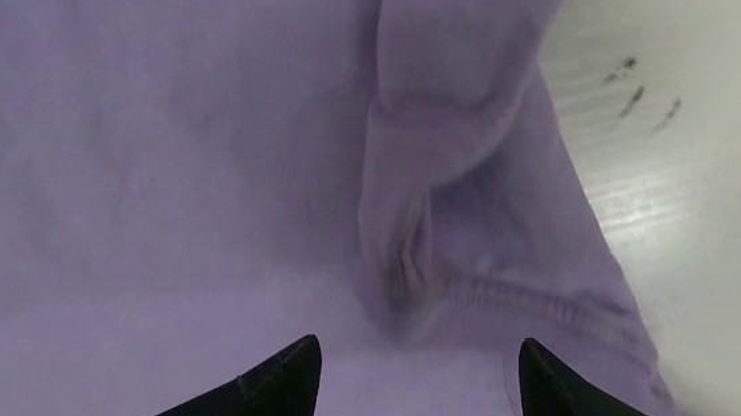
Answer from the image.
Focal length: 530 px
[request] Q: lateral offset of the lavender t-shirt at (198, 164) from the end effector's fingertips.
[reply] Left: 2.5 inches
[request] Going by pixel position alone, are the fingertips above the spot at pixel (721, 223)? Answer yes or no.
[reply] No
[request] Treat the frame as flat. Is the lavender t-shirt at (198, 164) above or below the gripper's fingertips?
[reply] Above
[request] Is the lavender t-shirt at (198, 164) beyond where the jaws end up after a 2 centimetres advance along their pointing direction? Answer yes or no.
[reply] Yes
